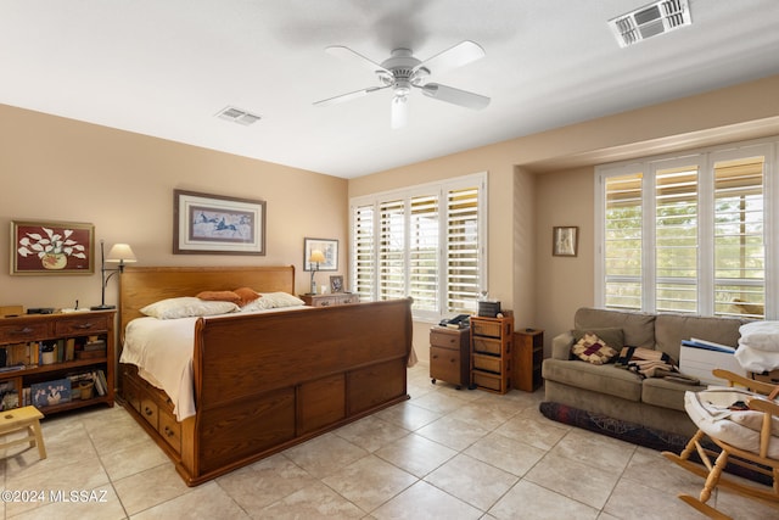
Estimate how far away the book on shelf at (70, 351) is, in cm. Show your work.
Edges: (70, 338), (69, 360)
Physical size ≈ 20.2 cm
Size in the image = √((70 − 69)² + (360 − 338)²) = 22 px
Focal length ≈ 380 px
Distance = focal length × physical size / size in the image = 380 × 20.2 / 22 = 348.9 cm
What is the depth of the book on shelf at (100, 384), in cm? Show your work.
Edges: (97, 370), (103, 396)
Physical size ≈ 24.6 cm
Size in the image = √((103 − 97)² + (396 − 370)²) = 27 px
Distance = focal length × physical size / size in the image = 380 × 24.6 / 27 = 346.2 cm
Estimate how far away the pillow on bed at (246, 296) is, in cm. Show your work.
Edges: (237, 303), (259, 293)
Physical size ≈ 28.0 cm
Size in the image = √((259 − 237)² + (303 − 293)²) = 24 px
Distance = focal length × physical size / size in the image = 380 × 28.0 / 24 = 443.3 cm
